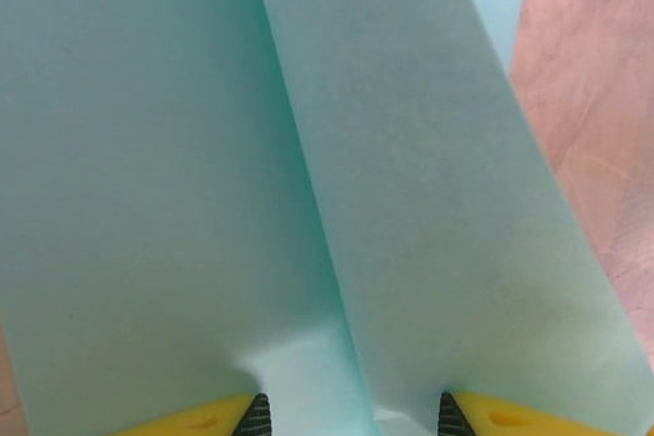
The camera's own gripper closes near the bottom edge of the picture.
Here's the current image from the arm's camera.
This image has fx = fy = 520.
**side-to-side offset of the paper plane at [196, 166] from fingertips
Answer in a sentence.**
The horizontal offset in the image from the tool tip to the paper plane at [196, 166] is 0.8in left.

